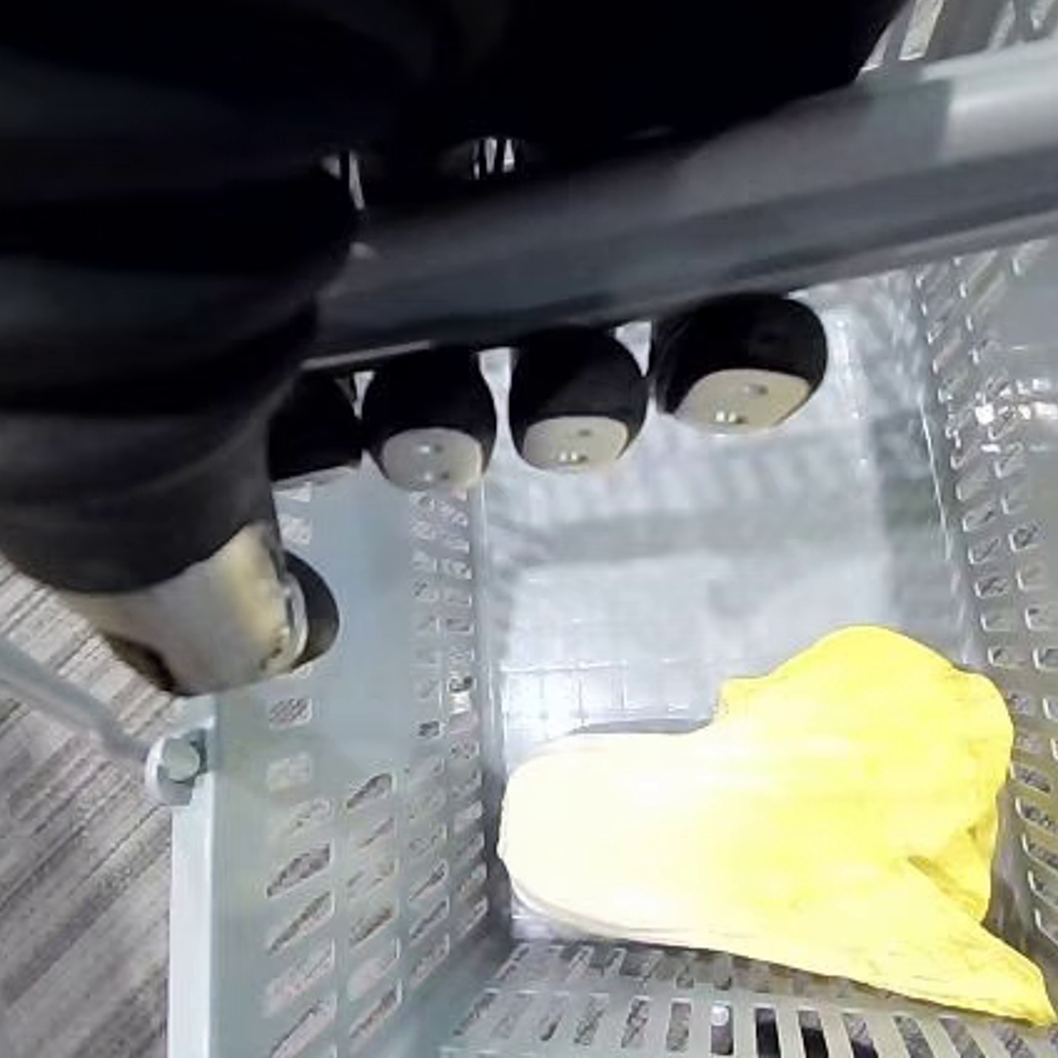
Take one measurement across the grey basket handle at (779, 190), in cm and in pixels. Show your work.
Real span ~ 1.8 cm
Endpoints: (765, 121), (800, 287)
Apparent span = sqrt((800 - 765)**2 + (287 - 121)**2) = 170 px
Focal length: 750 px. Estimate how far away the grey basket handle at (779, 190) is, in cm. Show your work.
Depth = focal length * real span / apparent span = 750 * 1.8 / 170 = 7.9 cm
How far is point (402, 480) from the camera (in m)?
0.106
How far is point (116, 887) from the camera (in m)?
0.793
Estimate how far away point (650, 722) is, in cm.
31.9
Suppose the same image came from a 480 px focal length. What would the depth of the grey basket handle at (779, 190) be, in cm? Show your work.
Depth = focal length * real span / apparent span = 480 * 1.8 / 170 = 5.1 cm
